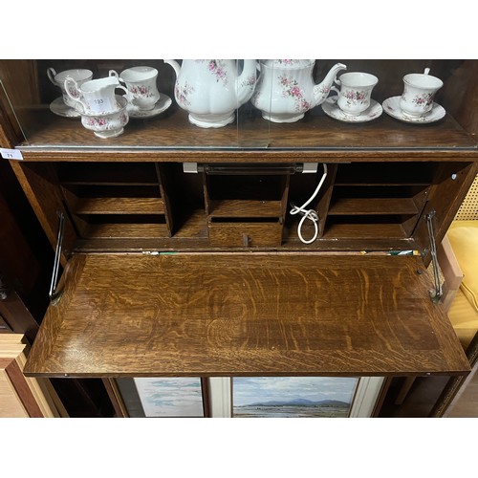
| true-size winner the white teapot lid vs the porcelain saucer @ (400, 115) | The porcelain saucer. |
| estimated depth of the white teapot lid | 1.4 meters. |
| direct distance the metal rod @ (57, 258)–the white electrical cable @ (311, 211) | 0.6 meters. |
